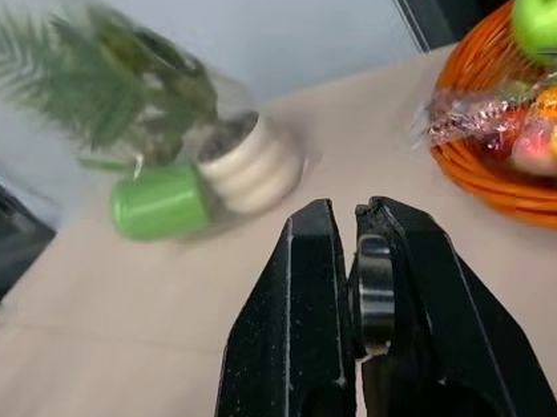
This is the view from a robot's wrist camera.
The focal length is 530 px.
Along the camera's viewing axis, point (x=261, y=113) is 50.4cm out.
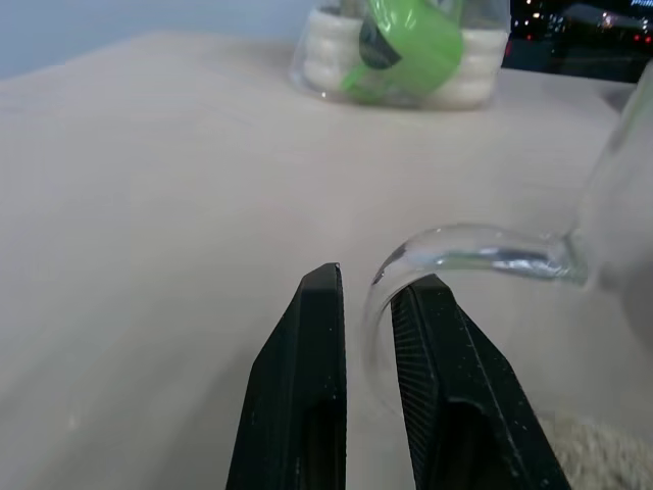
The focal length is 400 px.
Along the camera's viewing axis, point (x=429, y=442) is 6.3cm out.
